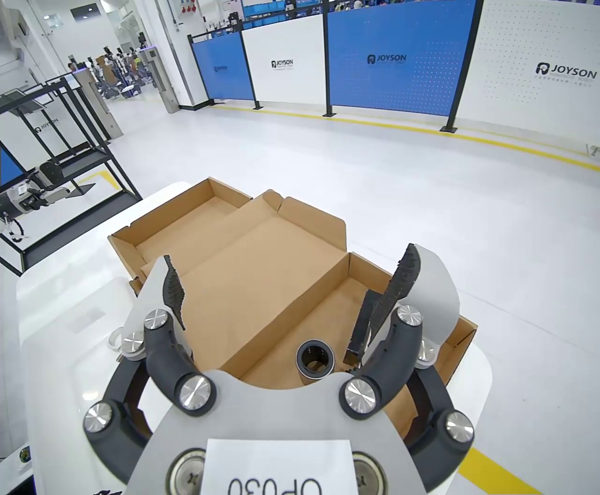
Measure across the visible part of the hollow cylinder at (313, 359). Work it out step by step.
True span ~ 4.8 cm
Edge pixels: (297, 368), (332, 350)
Span in pixels = sqrt((332 - 297)**2 + (368 - 350)**2) = 39 px
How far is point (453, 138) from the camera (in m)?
1.968
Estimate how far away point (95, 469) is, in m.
0.289
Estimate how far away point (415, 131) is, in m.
2.175
